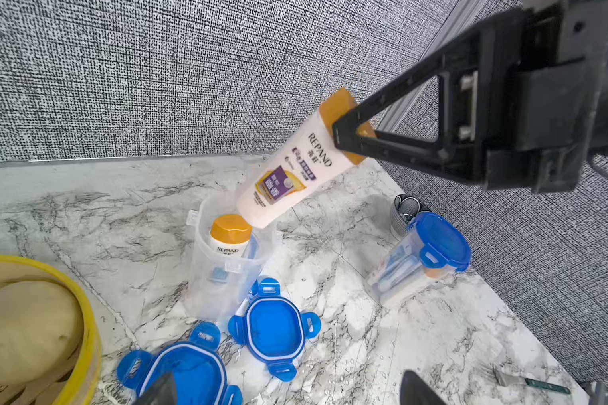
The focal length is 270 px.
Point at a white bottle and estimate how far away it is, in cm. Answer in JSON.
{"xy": [230, 230], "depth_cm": 23.5}
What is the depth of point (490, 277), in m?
0.67
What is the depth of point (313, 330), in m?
0.36
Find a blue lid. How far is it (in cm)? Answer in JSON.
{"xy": [446, 248], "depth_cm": 35.1}
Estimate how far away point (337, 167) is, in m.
0.17
